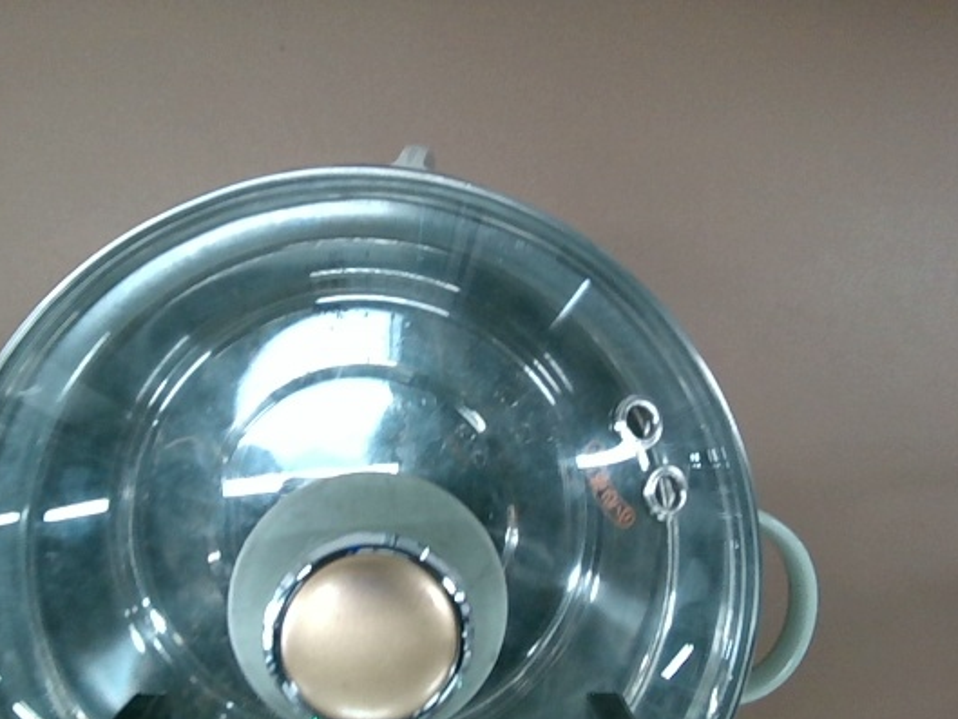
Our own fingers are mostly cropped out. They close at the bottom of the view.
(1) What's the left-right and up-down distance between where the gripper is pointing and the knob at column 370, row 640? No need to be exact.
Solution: 1 millimetre left / 22 millimetres up
